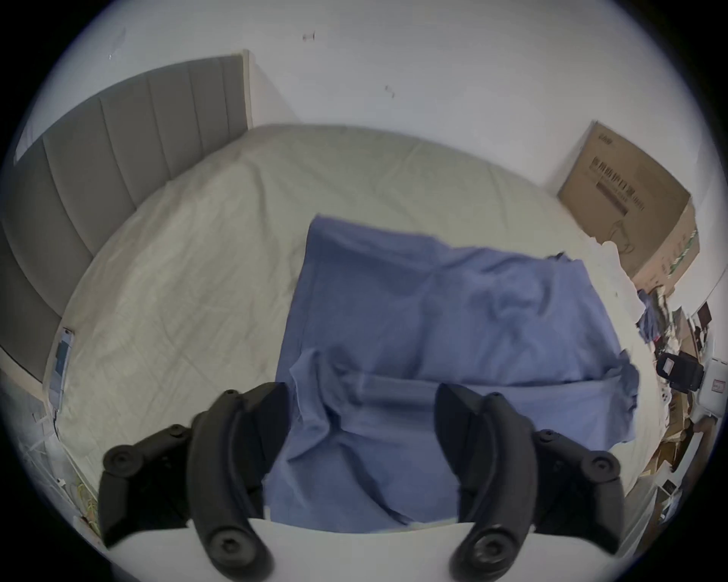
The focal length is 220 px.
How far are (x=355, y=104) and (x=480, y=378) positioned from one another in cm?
95.2

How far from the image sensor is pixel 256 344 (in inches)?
7.35

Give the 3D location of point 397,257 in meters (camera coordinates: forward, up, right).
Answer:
(0.252, 0.041, 0.039)

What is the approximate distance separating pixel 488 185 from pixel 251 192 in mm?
592

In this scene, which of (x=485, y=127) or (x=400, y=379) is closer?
(x=400, y=379)

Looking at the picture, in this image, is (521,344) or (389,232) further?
(389,232)

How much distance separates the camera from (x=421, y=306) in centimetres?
22.2

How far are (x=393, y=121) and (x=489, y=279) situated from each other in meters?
0.80

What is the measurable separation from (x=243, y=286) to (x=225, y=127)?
764 millimetres

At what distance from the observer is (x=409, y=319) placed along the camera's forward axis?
214mm

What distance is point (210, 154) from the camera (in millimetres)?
497

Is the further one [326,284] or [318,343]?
[326,284]

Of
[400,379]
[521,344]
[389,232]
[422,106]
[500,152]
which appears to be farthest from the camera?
[500,152]

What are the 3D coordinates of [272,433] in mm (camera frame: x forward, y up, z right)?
(83, -68, -44)

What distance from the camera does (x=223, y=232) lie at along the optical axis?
26.8cm

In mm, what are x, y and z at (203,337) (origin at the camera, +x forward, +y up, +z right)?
(181, -47, -167)

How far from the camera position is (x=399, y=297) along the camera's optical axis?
228 millimetres

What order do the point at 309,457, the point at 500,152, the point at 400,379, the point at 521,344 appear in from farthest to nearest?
1. the point at 500,152
2. the point at 521,344
3. the point at 400,379
4. the point at 309,457

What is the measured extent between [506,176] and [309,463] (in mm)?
956

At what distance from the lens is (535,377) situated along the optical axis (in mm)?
185

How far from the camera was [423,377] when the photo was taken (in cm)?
18.2

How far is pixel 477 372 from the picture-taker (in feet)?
0.61

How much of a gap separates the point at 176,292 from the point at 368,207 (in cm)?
30.5
